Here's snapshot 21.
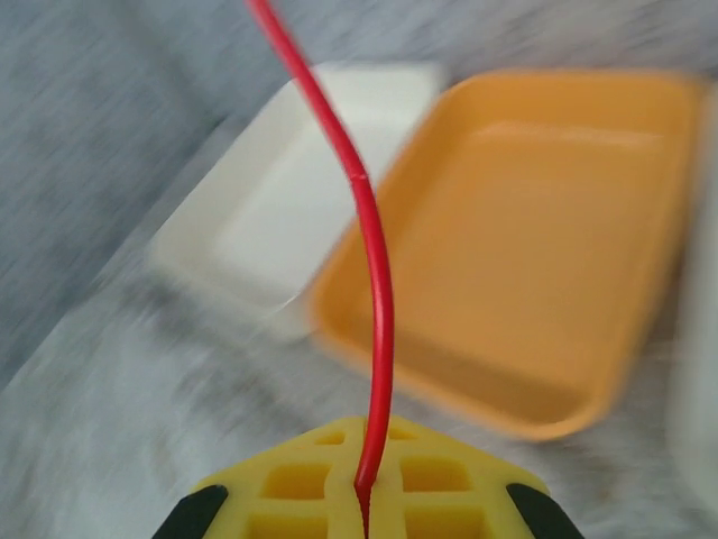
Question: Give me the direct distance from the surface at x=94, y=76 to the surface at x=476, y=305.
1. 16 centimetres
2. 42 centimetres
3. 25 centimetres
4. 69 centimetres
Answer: 4

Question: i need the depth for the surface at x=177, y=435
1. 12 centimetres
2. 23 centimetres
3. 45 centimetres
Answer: 3

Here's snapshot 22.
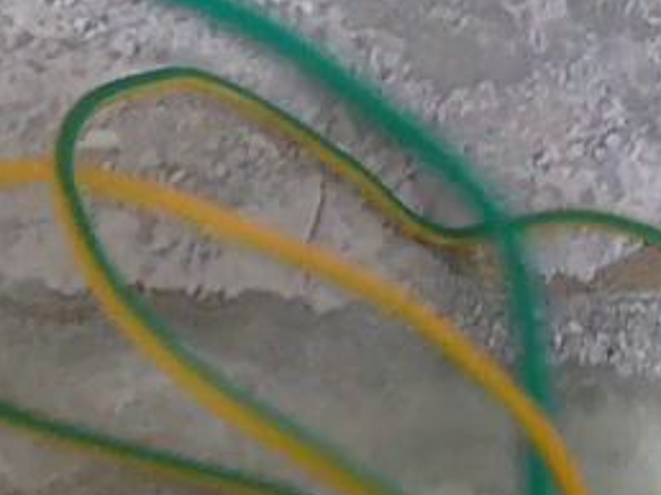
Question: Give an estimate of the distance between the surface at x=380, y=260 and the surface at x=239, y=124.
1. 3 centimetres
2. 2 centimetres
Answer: 2

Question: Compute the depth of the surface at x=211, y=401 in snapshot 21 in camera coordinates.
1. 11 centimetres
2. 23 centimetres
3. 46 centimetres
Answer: 3

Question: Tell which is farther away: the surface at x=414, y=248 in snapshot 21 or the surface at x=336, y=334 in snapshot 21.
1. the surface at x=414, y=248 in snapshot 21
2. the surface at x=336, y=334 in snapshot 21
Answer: 1

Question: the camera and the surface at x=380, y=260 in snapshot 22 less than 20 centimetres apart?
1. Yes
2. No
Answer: 1

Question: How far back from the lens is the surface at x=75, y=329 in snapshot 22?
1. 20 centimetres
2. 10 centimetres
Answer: 2

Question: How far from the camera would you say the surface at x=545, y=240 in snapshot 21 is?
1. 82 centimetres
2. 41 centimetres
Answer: 2

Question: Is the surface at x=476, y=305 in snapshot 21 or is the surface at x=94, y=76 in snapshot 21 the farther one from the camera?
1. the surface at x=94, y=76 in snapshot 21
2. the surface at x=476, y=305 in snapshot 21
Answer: 1

